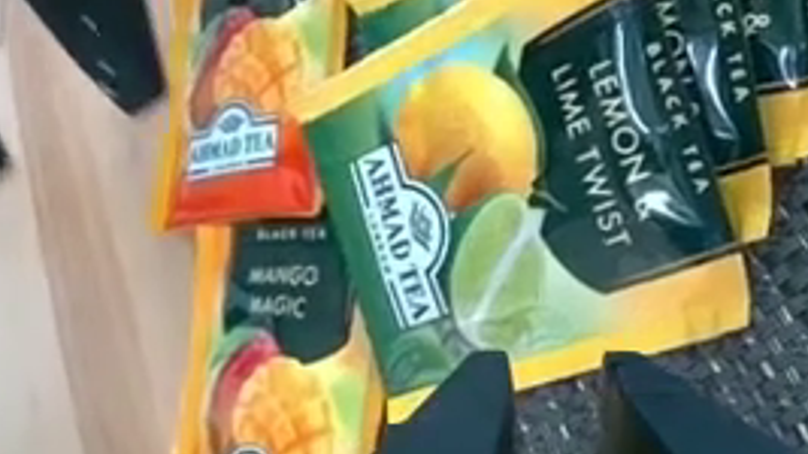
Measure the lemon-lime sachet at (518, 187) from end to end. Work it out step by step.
Real span ≈ 6.5 cm
Endpoints: (460, 4), (577, 370)
Apparent span = √((577 − 460)² + (370 − 4)²) = 384 px
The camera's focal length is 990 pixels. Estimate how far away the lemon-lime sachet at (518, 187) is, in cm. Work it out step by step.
Depth = focal length × real span / apparent span = 990 × 6.5 / 384 = 16.8 cm
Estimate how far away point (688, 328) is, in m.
0.148
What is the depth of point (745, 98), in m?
0.144
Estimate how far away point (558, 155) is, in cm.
15.8
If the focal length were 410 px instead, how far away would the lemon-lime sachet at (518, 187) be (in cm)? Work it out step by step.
Depth = focal length × real span / apparent span = 410 × 6.5 / 384 = 6.9 cm
